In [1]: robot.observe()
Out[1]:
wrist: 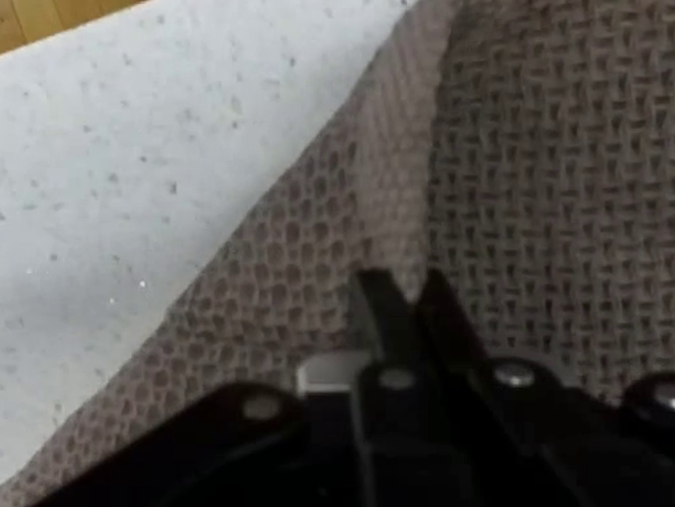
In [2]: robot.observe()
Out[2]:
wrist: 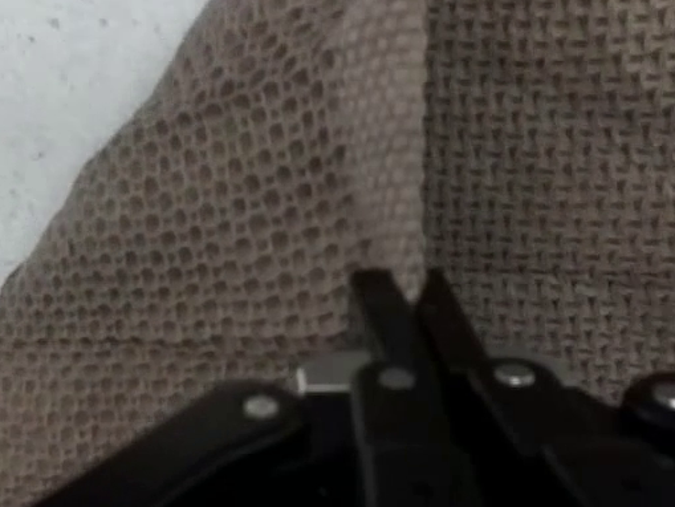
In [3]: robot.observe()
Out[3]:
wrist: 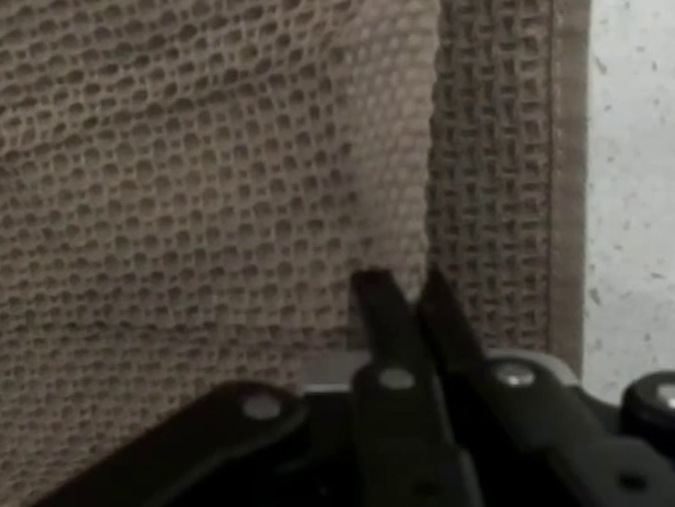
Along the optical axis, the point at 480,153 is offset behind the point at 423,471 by 10.7 centimetres.
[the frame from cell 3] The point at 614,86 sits 20.1 centimetres from the camera.
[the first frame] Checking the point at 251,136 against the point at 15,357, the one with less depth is the point at 251,136.
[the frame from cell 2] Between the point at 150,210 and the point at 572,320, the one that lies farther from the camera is the point at 572,320.
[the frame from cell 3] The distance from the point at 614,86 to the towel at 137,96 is 9.6 centimetres.
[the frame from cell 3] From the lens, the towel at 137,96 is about 19.5 centimetres away.
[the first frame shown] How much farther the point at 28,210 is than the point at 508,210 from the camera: 4.4 centimetres.
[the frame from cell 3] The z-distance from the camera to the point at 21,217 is 20.5 centimetres.
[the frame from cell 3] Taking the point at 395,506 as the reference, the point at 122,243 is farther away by 10.9 centimetres.
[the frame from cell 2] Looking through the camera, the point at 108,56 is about 24.3 centimetres away.
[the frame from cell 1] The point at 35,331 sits 25.2 centimetres from the camera.
